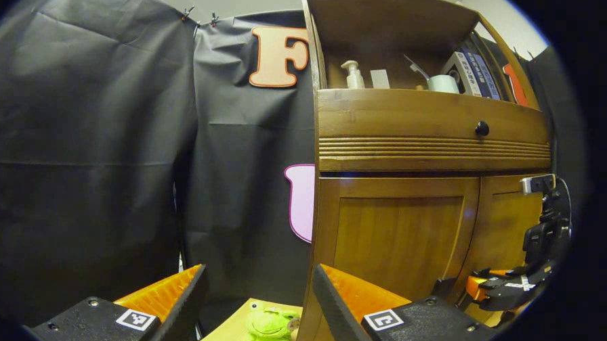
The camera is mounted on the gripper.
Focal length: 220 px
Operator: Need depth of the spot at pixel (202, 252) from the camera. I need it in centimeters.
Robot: 56.0 cm
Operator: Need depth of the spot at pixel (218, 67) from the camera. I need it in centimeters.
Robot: 64.2 cm
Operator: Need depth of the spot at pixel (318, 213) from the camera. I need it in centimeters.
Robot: 31.0 cm
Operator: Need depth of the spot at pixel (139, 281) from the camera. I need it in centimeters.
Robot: 35.8 cm
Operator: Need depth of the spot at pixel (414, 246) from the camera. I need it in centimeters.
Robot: 28.6 cm
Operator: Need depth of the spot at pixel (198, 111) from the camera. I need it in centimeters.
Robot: 58.6 cm
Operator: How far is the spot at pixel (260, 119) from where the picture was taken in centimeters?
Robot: 64.0 cm
